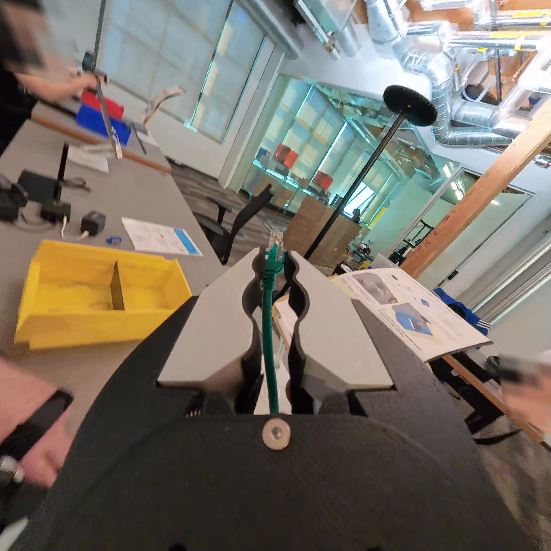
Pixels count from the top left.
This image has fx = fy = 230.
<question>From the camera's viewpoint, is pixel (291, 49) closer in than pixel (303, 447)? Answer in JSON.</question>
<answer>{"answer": false}</answer>
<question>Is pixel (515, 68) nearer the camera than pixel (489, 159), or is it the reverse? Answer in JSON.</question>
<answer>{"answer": "pixel (515, 68)"}</answer>
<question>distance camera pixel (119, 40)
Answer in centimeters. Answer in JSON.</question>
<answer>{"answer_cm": 351}</answer>
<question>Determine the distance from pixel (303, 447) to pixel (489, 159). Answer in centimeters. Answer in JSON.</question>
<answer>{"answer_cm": 449}</answer>
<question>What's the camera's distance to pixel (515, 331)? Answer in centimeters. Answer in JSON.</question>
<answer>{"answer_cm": 319}</answer>
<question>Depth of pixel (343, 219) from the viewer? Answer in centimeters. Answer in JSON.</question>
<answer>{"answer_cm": 378}</answer>
